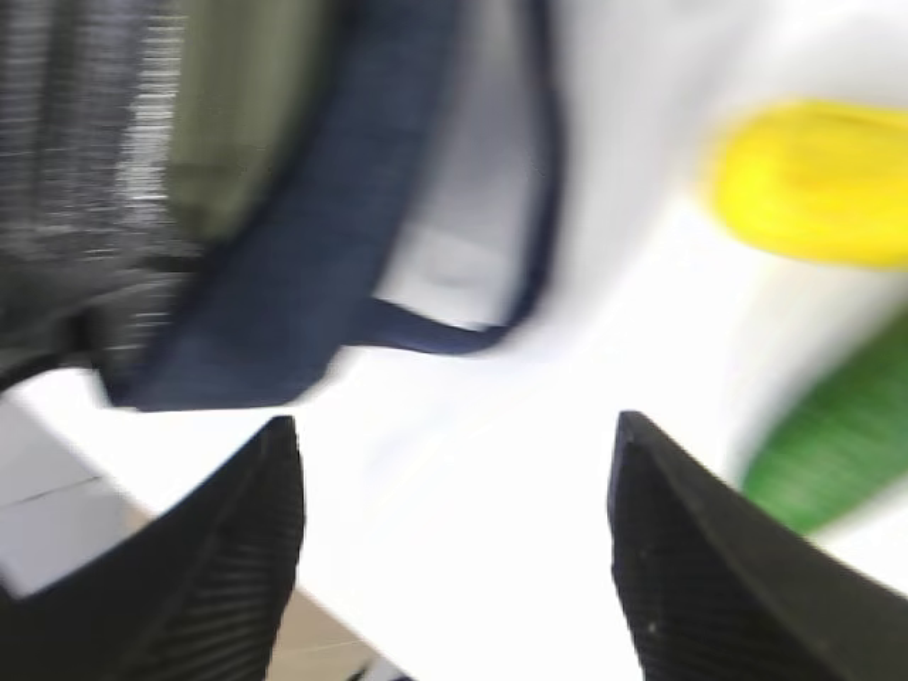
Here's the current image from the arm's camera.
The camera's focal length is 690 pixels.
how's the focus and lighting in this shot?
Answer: bright and overexposed, quite blurry
Tell the distance of the fingers tips to the cucumber seen at column 837, row 427. (in inches) Leave out the unit.
Answer: 6.1
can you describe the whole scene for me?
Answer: two dark ridged gripper fingers reach in from the bottom over a bright white surface. a dark fabric item with navy trim, a strap and some olive and grey parts lies at the upper left, while a rounded yellow object and a long green one are partly in view on the right. a bit of tan floor shows at the lower left.
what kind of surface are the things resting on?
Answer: a plain white surface
